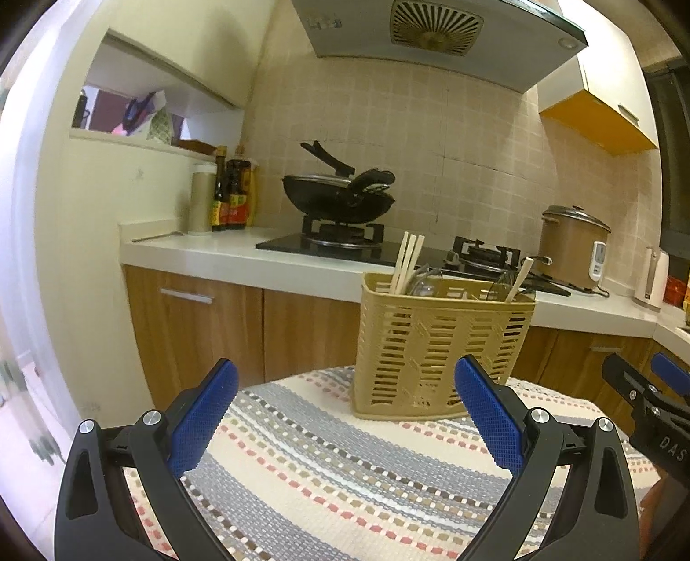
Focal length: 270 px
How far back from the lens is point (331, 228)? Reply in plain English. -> Measured from the camera, point (331, 228) is 27.3 in away.
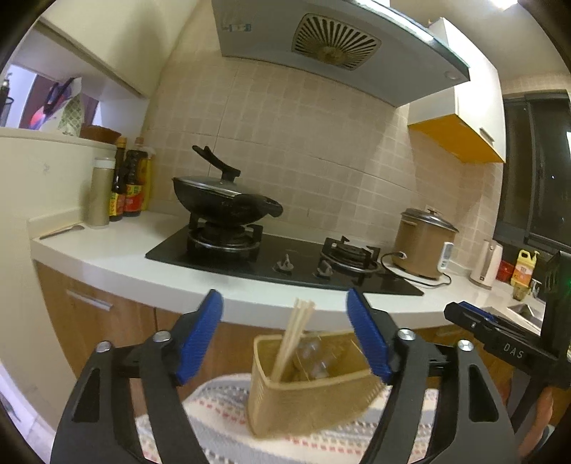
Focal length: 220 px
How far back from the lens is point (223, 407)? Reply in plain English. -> Measured from the camera, point (223, 407) is 9.2 in away.
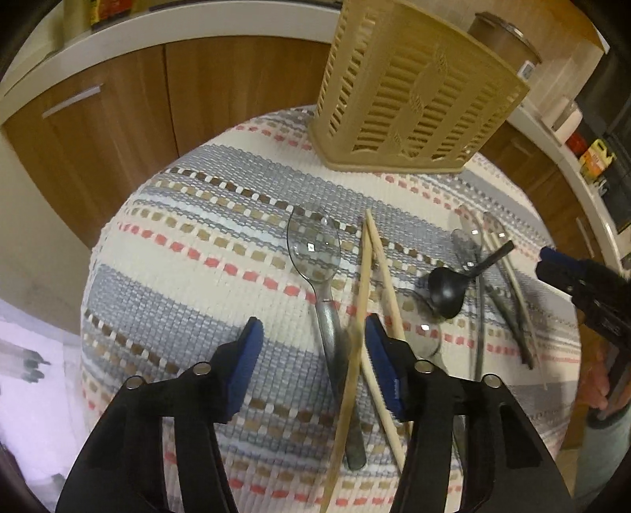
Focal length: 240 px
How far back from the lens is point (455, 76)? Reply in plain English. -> Measured from the camera, point (455, 76) is 4.2 in away.
